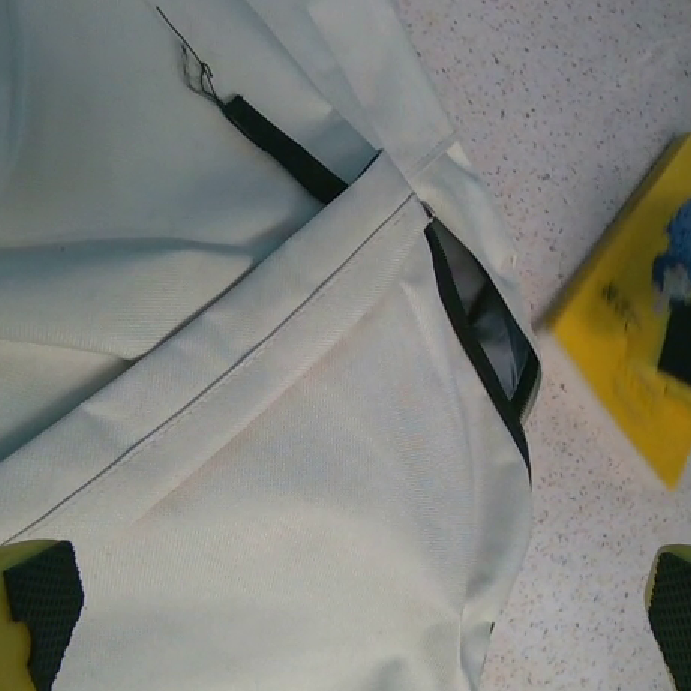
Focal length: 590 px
Relative to the book at pixel (628, 323), is the camera's pointing error a leftward one?
yes
If something struck the book at pixel (628, 323) on its left as seen in the photo, would the book at pixel (628, 323) move toward the edge or the middle of the frame?
the edge
